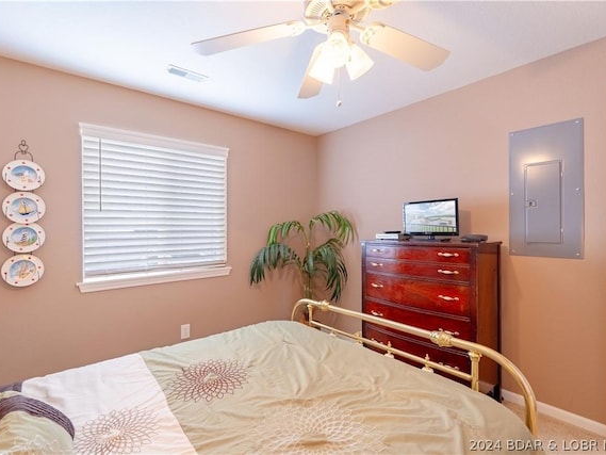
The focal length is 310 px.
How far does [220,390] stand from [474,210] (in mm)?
2383

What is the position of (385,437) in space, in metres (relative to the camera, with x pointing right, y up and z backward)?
(0.26, -0.68, -0.99)

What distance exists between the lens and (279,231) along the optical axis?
142 inches

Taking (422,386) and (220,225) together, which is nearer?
(422,386)

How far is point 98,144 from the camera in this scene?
2.44 meters

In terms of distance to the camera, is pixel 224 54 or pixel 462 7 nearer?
pixel 462 7

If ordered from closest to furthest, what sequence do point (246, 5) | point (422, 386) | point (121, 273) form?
1. point (422, 386)
2. point (246, 5)
3. point (121, 273)

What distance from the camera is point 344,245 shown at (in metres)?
3.71

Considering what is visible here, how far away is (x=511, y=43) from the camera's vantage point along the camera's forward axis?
6.75 ft

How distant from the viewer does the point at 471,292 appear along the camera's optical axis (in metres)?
2.16

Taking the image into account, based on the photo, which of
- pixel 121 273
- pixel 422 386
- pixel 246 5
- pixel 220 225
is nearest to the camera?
pixel 422 386

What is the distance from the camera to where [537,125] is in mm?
2298

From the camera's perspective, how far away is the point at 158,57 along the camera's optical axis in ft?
6.93

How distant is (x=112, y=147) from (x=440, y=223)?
2.80 m

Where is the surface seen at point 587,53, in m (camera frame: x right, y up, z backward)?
(1.87, 1.15, -2.09)

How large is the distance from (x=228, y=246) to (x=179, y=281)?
607mm

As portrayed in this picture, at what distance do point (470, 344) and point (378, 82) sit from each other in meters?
2.07

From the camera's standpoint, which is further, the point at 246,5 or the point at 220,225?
the point at 220,225

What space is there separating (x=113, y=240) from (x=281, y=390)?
2.05 metres

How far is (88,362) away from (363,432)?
2391mm

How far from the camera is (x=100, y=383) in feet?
4.40

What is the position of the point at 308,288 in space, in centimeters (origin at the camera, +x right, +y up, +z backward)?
(6, -72, -361)

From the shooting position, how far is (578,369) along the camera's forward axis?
2.14 metres
